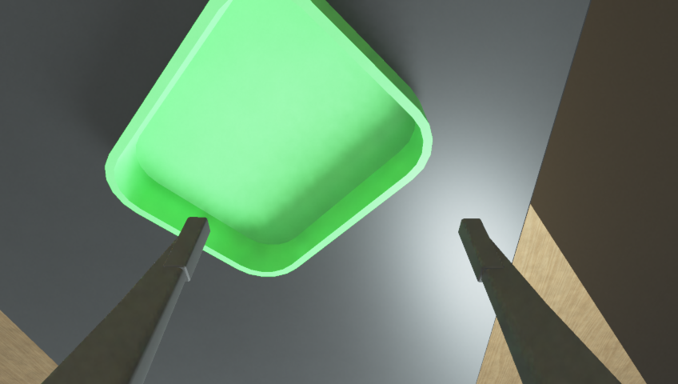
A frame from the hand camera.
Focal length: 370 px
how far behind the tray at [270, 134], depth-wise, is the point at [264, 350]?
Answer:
approx. 18 cm
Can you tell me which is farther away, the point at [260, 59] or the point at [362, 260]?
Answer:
the point at [362, 260]
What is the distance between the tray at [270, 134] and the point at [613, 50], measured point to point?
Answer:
approx. 66 cm
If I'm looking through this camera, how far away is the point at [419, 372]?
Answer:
approx. 47 cm
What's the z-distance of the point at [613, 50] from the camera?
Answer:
approx. 63 cm
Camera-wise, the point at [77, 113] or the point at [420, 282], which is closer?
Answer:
the point at [77, 113]
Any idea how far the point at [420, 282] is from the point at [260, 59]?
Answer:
approx. 26 cm
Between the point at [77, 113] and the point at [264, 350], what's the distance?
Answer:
approx. 33 cm
